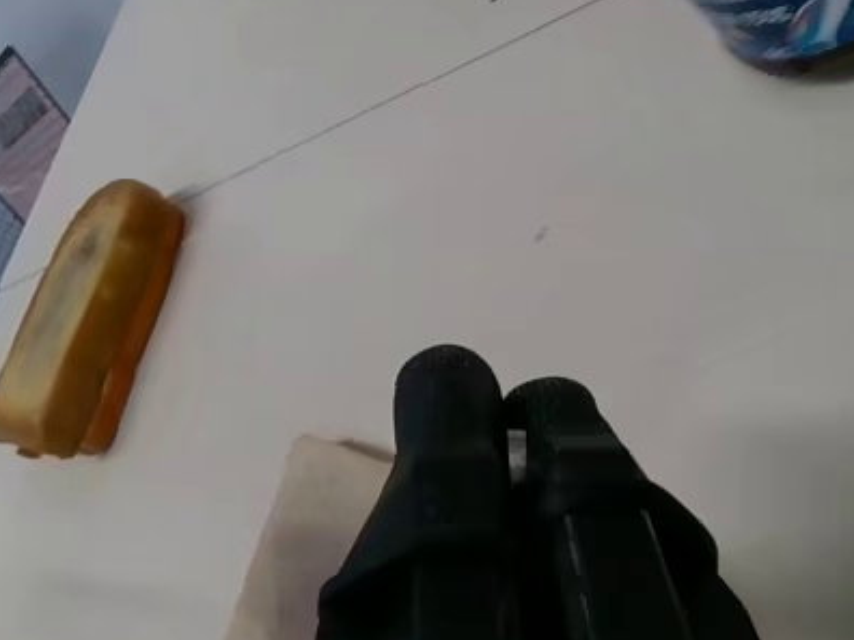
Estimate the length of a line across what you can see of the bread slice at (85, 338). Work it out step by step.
Actual size ≈ 13.6 cm
Edges: (35, 454), (151, 189)
Size in the image = √((151 − 35)² + (454 − 189)²) = 289 px
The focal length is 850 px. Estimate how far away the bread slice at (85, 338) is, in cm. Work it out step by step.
Depth = focal length × actual size / size in the image = 850 × 13.6 / 289 = 40.0 cm
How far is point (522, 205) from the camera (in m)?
0.231
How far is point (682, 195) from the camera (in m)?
0.190
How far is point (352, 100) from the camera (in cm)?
33.8
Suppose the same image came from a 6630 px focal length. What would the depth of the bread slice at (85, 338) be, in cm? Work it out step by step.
Depth = focal length × actual size / size in the image = 6630 × 13.6 / 289 = 312.0 cm
